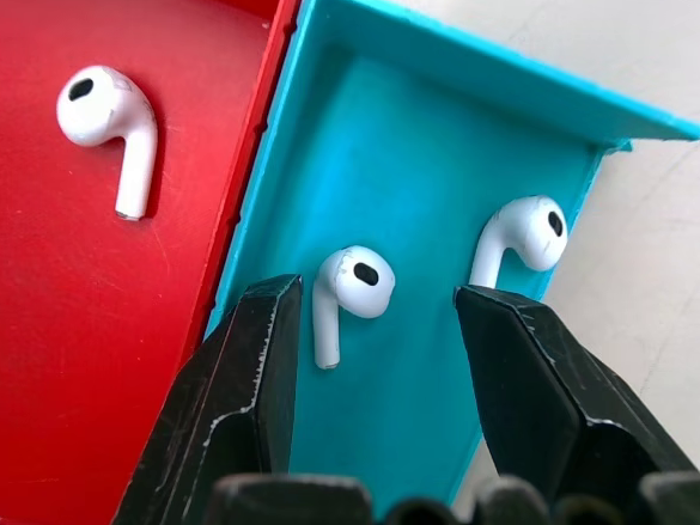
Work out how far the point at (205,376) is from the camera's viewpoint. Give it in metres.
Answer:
The camera is 0.066 metres from the point at (205,376).
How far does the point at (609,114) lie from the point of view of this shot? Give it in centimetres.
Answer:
Approximately 8.4 centimetres.
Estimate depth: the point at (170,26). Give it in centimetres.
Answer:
I'd say 10.2 centimetres.
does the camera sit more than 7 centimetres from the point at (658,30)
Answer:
yes
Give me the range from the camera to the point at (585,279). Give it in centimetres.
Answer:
The depth is 11.9 centimetres.
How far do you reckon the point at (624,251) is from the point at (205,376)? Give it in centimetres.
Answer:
10.5 centimetres
